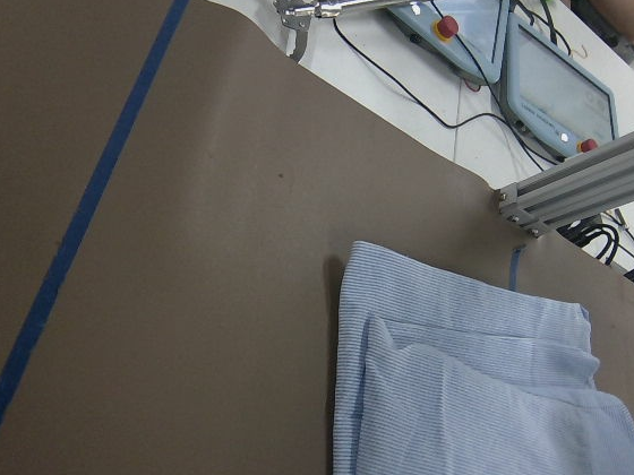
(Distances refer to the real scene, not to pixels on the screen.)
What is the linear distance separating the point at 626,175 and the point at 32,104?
476 millimetres

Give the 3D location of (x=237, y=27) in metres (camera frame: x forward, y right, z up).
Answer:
(0.434, -0.065, 0.172)

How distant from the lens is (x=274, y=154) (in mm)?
419

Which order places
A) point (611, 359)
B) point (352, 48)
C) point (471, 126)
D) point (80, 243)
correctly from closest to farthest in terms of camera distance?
1. point (80, 243)
2. point (611, 359)
3. point (352, 48)
4. point (471, 126)

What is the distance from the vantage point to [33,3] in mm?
342

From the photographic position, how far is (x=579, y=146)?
2.892ft

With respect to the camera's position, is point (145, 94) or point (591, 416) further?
point (591, 416)

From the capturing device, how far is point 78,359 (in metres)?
0.29

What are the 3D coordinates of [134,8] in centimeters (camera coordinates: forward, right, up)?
(38.5, -13.4, 16.7)

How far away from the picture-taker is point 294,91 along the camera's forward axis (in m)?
0.45

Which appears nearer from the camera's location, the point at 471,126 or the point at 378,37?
the point at 378,37

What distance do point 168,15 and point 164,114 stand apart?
0.09 m

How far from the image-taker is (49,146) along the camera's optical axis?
320mm

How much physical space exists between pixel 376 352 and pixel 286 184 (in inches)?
5.88

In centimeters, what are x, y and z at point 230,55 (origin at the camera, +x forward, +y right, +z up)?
(42.3, -6.9, 14.5)

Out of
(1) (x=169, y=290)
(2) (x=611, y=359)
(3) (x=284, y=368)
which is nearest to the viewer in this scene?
(1) (x=169, y=290)

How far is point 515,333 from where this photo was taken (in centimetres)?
51.8

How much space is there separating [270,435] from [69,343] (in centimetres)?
13.9

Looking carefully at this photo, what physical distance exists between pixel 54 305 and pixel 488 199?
0.43m

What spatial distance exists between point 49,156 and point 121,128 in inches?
2.05

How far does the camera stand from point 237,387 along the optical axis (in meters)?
0.34

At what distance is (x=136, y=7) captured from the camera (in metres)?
0.39

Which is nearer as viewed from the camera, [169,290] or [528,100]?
[169,290]
